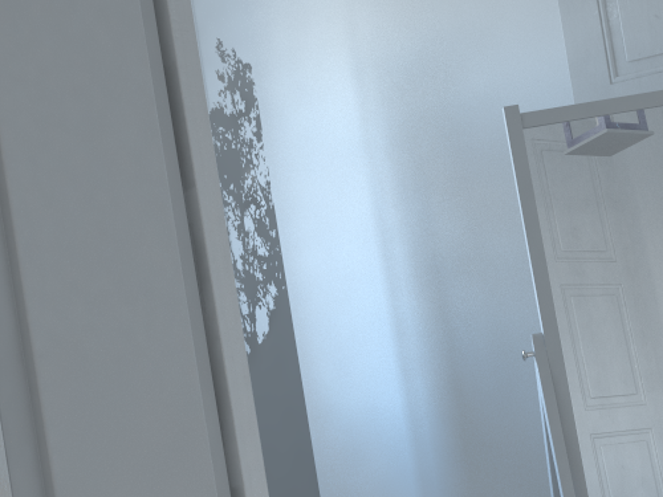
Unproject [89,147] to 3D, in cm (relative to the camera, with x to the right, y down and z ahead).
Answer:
(-24, -10, 115)

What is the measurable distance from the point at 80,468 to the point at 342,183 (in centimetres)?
350

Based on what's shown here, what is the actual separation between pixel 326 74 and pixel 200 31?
0.68m

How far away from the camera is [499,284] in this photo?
4.17 meters

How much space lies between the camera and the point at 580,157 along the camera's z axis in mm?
3079

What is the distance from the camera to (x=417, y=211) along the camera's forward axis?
14.3 ft

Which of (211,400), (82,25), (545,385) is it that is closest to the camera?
(82,25)

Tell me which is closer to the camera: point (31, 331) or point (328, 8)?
point (31, 331)

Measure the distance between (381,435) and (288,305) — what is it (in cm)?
66

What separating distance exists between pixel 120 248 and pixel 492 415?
320cm

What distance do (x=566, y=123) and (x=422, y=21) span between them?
4.38 ft

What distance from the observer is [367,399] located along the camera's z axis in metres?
4.52

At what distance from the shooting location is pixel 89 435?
3.58 ft

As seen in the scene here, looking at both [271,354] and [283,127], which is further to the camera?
[283,127]

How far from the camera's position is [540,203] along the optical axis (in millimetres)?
3064

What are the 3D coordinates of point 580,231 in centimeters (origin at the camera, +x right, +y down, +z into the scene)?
(64, -4, 305)

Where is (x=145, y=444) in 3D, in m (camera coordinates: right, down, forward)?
(-0.18, 0.19, 1.15)

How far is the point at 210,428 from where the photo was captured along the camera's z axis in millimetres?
1248

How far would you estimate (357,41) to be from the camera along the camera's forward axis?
4.47 metres

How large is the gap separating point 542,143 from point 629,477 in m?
0.88

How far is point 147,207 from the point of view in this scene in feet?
3.95

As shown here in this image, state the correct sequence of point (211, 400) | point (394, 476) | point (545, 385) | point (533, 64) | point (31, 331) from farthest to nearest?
point (394, 476) → point (533, 64) → point (545, 385) → point (211, 400) → point (31, 331)

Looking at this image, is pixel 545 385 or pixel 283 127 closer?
pixel 545 385
